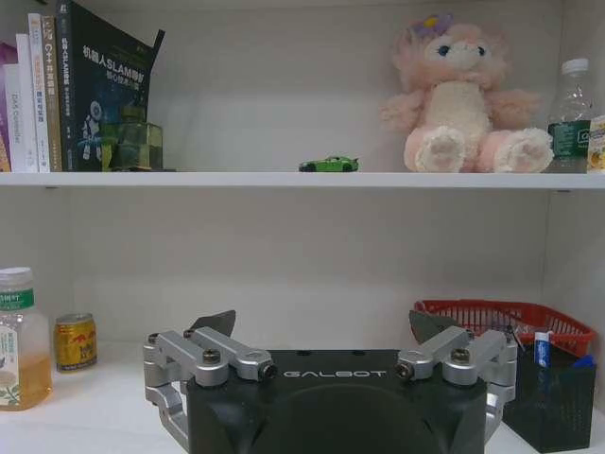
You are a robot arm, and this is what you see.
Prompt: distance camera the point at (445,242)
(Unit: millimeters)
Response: 717 millimeters

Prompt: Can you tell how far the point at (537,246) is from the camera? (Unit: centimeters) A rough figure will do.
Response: 70 centimeters

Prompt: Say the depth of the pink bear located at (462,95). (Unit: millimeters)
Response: 565 millimeters

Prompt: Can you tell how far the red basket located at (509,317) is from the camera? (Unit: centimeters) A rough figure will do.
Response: 71 centimeters

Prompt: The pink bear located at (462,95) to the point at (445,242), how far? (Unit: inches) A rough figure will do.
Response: 11 inches

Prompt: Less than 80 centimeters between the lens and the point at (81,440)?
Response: yes

